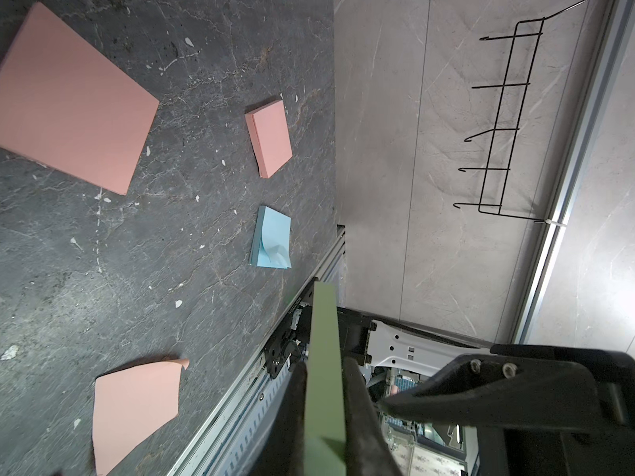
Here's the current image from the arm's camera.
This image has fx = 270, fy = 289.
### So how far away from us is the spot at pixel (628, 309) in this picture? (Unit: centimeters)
It's about 56.5 cm away.

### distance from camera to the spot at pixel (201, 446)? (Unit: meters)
I'd say 0.323 m.

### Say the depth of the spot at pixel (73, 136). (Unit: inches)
It's roughly 6.6 in from the lens.

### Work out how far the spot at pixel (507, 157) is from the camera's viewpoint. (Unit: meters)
Around 0.542 m.

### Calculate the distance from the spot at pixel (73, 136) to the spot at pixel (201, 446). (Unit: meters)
Approximately 0.326 m.

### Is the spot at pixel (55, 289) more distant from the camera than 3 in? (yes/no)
yes

